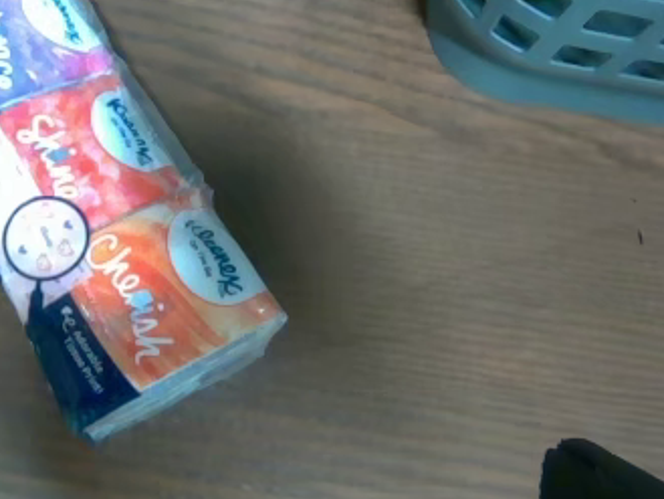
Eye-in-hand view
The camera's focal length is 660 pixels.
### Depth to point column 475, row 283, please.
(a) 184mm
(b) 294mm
b

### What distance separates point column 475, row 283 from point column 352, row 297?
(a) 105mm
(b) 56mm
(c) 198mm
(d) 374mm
b

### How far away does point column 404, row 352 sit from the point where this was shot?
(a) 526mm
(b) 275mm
b

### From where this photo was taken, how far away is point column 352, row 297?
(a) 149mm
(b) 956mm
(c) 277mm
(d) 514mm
c

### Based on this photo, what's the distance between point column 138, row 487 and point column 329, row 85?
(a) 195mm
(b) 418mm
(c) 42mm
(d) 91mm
a

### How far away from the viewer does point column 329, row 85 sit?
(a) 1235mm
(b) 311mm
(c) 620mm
b

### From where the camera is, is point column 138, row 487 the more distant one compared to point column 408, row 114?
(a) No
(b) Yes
a

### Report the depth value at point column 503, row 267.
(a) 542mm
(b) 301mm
b

